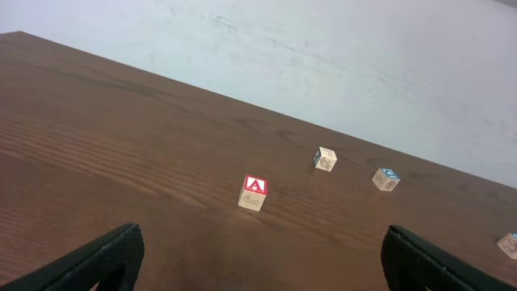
1. Looking at the white block located at x=325, y=158, how wide is it?
0.038 m
2. Tell me the distance from the viewpoint to the white block located at x=325, y=158.
0.458 m
